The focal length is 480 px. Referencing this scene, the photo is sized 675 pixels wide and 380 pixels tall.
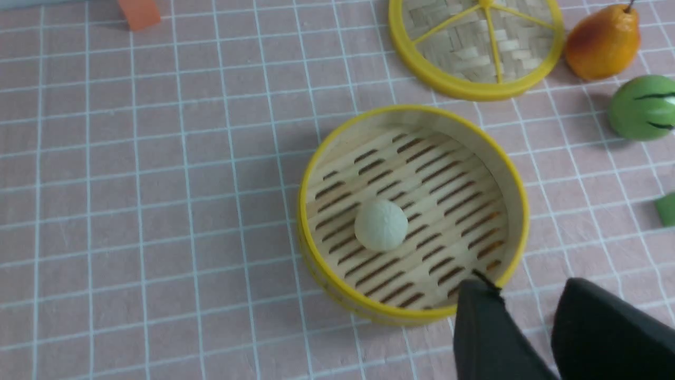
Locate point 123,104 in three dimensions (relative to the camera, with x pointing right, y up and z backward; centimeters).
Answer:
(-24.2, 10.2, -53.3)

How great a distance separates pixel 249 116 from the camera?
545 millimetres

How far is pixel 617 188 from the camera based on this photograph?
1.876 feet

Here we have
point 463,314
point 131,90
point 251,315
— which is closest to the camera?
point 463,314

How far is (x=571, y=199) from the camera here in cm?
55.9

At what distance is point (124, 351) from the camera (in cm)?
44.5

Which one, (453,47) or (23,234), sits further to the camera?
(453,47)

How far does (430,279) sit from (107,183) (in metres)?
0.343

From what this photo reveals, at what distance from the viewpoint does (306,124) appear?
1.804ft

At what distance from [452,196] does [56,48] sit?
1.553 feet

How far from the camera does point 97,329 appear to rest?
449mm

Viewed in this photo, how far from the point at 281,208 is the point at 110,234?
172mm

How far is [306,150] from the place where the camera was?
538 mm

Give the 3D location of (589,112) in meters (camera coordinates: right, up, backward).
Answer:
(0.313, 0.105, -0.604)

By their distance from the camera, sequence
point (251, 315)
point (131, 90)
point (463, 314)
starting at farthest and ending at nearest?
point (131, 90) → point (251, 315) → point (463, 314)

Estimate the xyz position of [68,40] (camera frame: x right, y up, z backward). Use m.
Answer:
(-0.314, 0.179, -0.551)

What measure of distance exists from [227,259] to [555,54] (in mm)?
461

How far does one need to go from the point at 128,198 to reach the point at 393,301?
29.0 centimetres

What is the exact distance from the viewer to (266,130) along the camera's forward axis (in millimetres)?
541

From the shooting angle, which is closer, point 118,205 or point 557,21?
point 118,205

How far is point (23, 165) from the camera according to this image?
0.495 metres

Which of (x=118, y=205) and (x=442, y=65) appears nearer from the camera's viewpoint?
(x=118, y=205)

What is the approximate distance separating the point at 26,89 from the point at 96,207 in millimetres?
164
